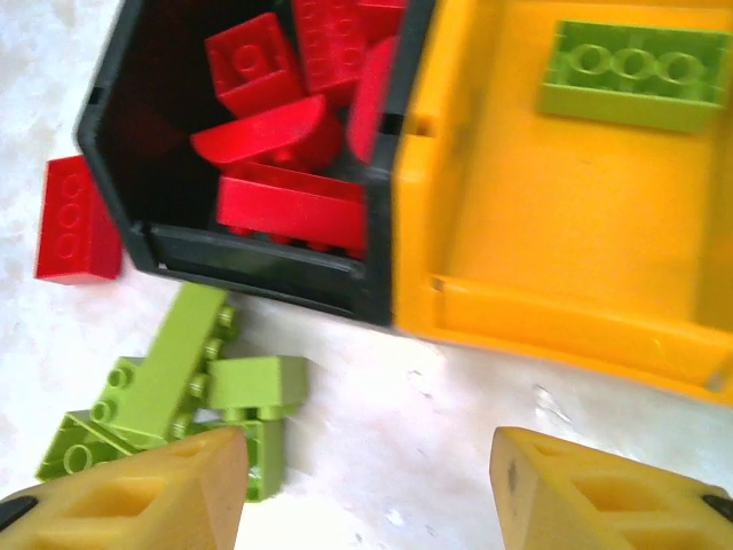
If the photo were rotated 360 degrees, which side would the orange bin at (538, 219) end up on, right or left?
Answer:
right
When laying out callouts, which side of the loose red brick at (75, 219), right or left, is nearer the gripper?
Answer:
right
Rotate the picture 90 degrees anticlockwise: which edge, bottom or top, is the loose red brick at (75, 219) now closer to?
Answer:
bottom
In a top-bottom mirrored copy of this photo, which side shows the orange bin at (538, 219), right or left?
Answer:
right
